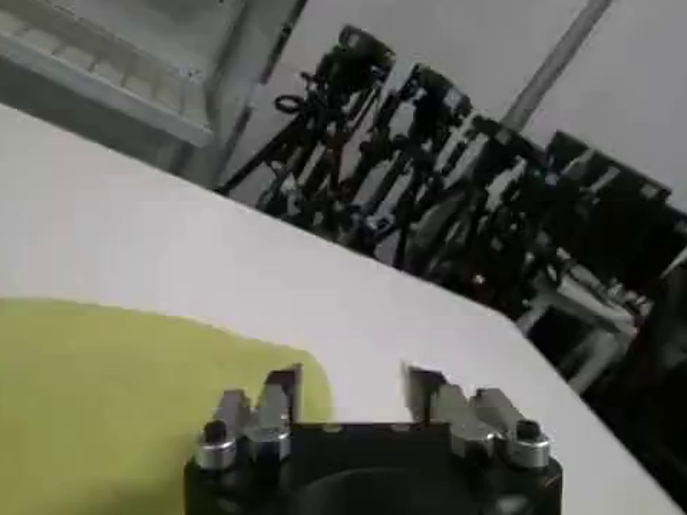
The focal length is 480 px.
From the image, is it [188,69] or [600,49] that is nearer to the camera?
[188,69]

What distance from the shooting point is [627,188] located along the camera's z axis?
5.228 feet

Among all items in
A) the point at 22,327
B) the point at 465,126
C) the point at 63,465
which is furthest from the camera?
the point at 465,126

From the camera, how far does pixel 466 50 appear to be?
1682mm

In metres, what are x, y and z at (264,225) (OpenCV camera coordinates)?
(-0.091, -0.036, 0.540)

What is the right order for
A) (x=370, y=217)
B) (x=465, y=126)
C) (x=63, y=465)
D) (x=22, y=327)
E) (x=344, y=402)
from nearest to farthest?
(x=63, y=465) → (x=22, y=327) → (x=344, y=402) → (x=370, y=217) → (x=465, y=126)

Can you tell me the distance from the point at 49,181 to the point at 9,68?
0.936 m

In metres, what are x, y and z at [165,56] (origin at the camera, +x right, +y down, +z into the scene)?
(-0.454, -0.512, 1.194)

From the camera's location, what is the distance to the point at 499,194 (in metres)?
1.598

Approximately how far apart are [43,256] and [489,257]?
142.3cm

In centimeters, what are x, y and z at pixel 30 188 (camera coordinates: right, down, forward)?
(-23.6, -5.2, 34.8)

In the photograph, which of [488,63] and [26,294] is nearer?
[26,294]

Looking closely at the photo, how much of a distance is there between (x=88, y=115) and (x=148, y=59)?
0.203m

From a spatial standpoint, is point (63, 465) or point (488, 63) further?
point (488, 63)

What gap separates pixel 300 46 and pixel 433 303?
1.113 metres

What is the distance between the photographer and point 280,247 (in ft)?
1.689

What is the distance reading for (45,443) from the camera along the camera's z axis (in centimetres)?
19.6

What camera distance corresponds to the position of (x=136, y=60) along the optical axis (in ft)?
3.580

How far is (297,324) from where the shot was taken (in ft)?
1.318

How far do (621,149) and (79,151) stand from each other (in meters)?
2.282

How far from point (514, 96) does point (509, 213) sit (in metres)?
0.544

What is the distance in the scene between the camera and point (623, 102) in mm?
1999

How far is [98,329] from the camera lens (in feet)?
0.866
